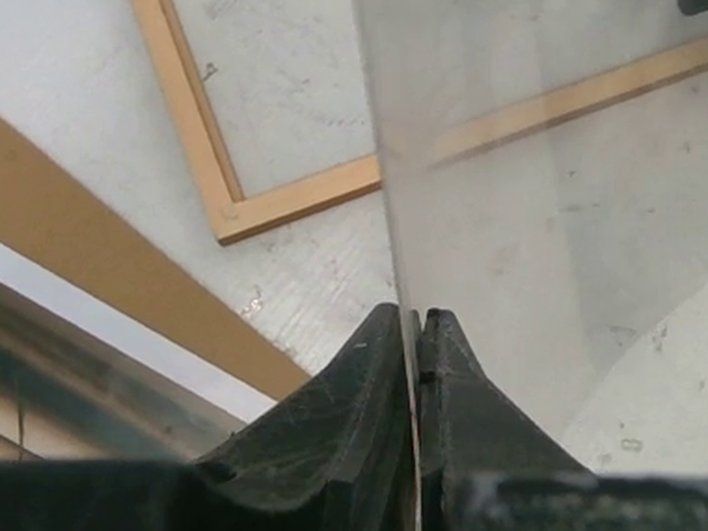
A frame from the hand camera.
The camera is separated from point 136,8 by 44.9 cm.
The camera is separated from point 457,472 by 7.6 cm.
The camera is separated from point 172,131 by 45.5 cm.
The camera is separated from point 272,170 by 45.1 cm.
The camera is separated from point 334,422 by 9.1 cm.
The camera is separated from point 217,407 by 42.7 cm.
